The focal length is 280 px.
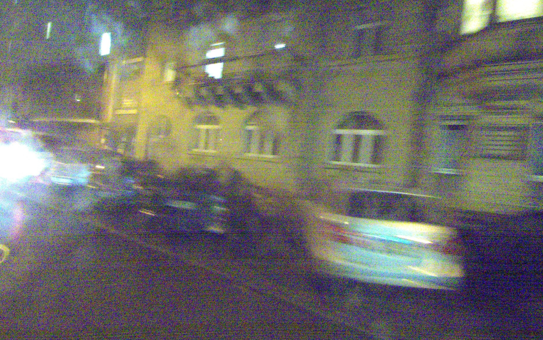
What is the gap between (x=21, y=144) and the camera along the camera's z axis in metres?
8.77

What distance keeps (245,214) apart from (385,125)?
5.59 meters

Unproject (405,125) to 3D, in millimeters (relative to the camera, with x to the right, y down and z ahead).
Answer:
(4374, -1404, 9130)

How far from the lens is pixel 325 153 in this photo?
34.7 ft

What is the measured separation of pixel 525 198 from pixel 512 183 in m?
0.46

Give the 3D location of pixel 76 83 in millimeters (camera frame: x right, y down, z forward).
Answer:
(-14362, -6077, 20873)

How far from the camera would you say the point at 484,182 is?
26.0ft

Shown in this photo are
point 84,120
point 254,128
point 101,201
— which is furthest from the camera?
point 84,120

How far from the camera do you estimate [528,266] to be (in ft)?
11.5

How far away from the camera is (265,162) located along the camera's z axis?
11.5 meters

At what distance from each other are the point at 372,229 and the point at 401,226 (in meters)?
0.37

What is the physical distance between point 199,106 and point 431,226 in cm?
1232

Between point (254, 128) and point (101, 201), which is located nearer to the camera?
point (101, 201)

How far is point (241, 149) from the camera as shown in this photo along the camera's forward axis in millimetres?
12386

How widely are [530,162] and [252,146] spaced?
361 inches

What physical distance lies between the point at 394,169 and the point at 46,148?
38.5ft

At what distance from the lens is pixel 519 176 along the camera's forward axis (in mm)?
7509

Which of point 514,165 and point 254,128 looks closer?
point 514,165

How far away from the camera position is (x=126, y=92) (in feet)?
62.1

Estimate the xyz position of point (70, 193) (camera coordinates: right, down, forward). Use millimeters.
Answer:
(-6438, 716, 8981)

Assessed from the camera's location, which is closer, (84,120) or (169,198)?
(169,198)

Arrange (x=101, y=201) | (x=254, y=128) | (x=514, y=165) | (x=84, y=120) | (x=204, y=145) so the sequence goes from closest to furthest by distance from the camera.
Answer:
(x=101, y=201), (x=514, y=165), (x=254, y=128), (x=204, y=145), (x=84, y=120)

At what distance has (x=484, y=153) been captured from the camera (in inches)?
319
